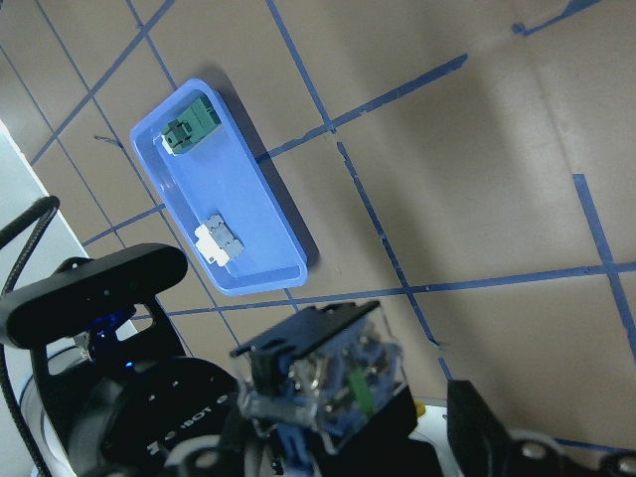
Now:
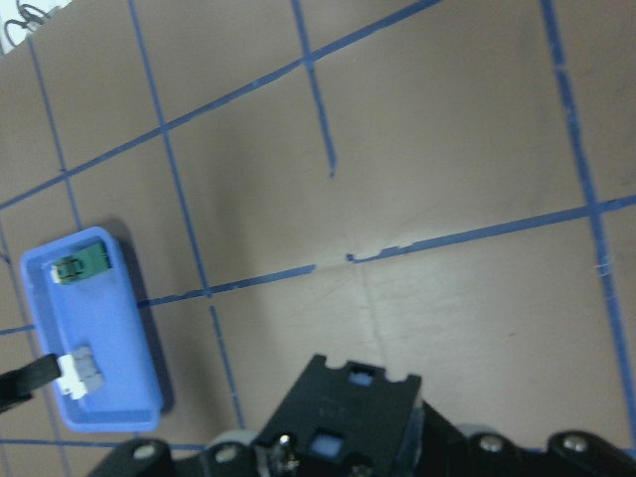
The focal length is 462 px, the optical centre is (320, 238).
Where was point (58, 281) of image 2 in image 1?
[171, 152]
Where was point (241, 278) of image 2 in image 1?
[368, 99]
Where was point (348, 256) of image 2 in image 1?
[515, 28]
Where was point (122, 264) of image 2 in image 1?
[230, 117]
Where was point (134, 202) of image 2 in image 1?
[224, 38]
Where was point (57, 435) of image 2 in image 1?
[213, 302]
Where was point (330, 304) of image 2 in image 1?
[493, 103]
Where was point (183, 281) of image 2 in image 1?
[300, 121]
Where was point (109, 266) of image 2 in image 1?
[217, 122]
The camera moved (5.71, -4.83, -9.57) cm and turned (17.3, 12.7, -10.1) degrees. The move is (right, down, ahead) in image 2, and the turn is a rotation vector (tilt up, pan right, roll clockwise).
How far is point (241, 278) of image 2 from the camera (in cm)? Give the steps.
Match in image 1: (368, 99)
Lens distortion: small
Corrected for the turn = (368, 99) rotated by (-17.3, -12.7, 10.1) degrees = (276, 244)
Disparity in x = 276 - 241 = 35 px
Pixels from centre = 276 - 320 = -44 px
Depth = (focal length · move right - pixels from centre · move ahead) / disparity = (462 · 5.71 - (-44) · (-9.57)) / 35 = (2638.02 - 421.08) / 35 = 2216.94 / 35 = 63.3 cm
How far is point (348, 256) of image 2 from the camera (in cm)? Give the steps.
Match in image 1: (515, 28)
Lens distortion: small
Corrected for the turn = (515, 28) rotated by (-17.3, -12.7, 10.1) degrees = (411, 211)
Disparity in x = 411 - 348 = 63 px
Pixels from centre = 411 - 320 = 91 px
Depth = (focal length · move right - pixels from centre · move ahead) / disparity = (462 · 5.71 - 91 · (-9.57)) / 63 = (2638.02 - (-870.87)) / 63 = 3508.89 / 63 = 55.7 cm
